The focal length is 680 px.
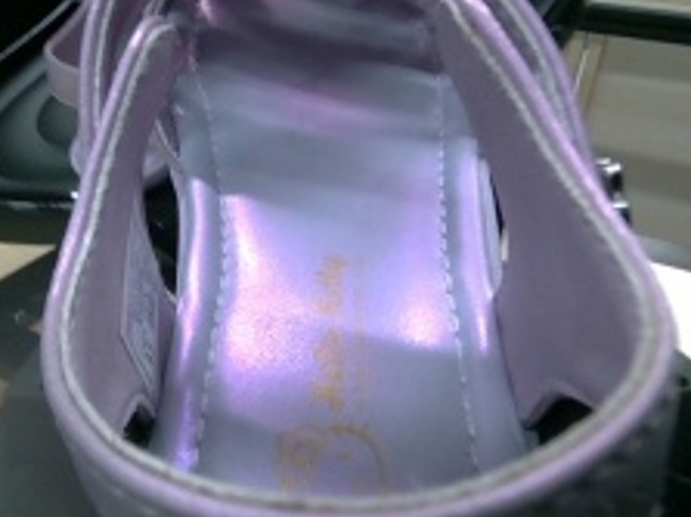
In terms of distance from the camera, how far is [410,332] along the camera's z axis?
0.318 feet

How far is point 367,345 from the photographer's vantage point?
0.10 metres

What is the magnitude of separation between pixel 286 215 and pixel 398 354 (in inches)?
1.18

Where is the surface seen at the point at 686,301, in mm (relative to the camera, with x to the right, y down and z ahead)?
(223, 29, 471)

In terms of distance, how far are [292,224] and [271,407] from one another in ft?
0.10

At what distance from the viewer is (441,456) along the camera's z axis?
0.09 meters

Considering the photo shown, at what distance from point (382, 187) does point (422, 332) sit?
2.8 cm

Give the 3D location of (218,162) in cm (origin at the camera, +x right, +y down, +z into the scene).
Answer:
(-2.2, -1.7, 11.6)

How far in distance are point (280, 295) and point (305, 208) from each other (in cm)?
1.7

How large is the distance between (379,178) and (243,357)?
0.04 m

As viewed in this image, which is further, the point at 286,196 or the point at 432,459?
the point at 286,196

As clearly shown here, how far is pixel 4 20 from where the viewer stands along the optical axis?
57.32 inches

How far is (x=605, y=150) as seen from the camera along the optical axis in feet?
4.68

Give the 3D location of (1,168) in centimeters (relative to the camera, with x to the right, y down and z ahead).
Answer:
(-16.4, -4.3, 30.5)

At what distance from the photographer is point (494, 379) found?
3.66 inches

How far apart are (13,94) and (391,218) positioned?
31.1cm

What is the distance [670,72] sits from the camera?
1332 mm

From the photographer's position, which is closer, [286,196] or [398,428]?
[398,428]

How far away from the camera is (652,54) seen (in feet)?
4.34

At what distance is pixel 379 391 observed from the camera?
0.299 feet
